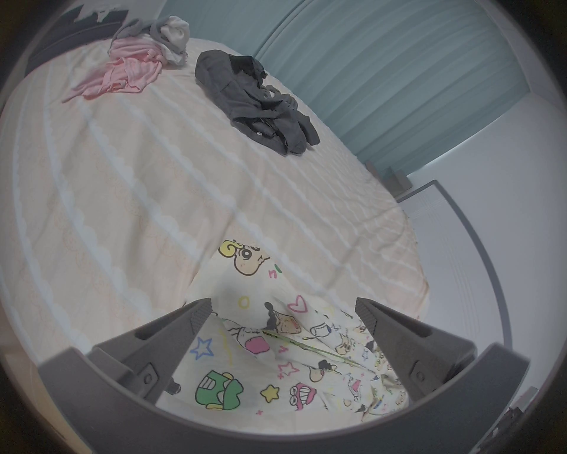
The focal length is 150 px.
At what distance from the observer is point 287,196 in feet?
0.951

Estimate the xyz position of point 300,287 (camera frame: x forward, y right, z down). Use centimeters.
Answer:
(21.9, 2.7, 9.0)

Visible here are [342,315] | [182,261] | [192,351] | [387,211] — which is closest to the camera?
[192,351]

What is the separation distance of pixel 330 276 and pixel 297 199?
0.163m

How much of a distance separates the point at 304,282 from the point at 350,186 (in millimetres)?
495

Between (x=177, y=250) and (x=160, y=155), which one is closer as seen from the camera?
(x=177, y=250)

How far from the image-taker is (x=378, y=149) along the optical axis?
1.206 meters

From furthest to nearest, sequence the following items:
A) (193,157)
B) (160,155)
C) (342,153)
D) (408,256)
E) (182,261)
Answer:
(342,153) → (408,256) → (193,157) → (160,155) → (182,261)

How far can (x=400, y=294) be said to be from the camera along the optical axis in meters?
0.370

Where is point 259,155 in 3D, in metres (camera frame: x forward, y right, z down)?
(0.292, -0.048, -0.147)

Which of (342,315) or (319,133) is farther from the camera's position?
(319,133)

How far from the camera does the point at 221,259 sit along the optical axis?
0.126 m

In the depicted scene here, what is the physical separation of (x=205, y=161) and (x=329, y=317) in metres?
0.303

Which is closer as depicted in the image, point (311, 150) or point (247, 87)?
point (247, 87)

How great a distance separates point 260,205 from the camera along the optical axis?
0.238 m

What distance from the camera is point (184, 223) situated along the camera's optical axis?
0.156m

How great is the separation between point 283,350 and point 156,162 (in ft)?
0.925

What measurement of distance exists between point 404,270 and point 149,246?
24.40 inches

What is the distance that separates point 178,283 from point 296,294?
0.122 metres

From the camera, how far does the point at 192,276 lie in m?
0.141

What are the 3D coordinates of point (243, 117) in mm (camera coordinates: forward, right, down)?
(281, -83, -236)

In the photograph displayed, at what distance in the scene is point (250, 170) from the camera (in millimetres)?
258

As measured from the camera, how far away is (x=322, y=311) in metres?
0.205
